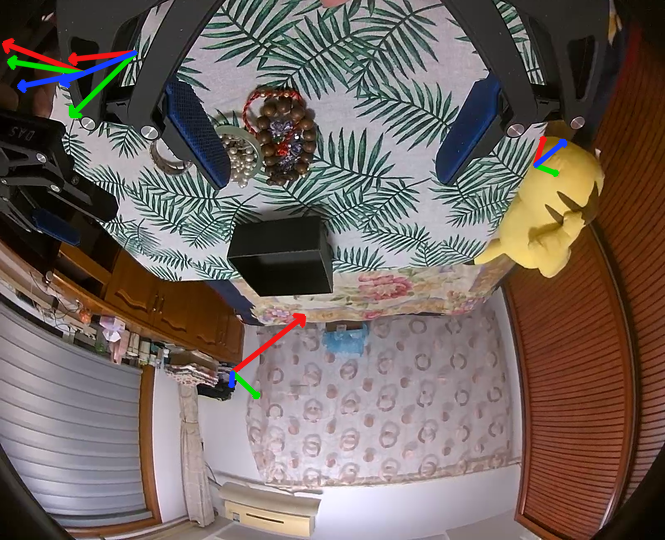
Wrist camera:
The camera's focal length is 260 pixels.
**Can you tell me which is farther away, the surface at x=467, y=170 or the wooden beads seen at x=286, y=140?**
surface at x=467, y=170

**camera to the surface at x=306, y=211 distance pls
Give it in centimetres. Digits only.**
33.3

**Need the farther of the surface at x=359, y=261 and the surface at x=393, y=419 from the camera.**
surface at x=393, y=419

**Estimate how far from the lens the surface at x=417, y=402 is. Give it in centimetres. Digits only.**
175.5

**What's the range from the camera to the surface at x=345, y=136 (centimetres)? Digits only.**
23.8

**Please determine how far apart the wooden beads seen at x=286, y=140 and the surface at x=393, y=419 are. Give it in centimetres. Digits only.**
214.4

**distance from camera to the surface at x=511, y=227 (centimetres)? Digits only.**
57.0

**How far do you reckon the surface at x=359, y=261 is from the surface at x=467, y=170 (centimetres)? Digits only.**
23.5

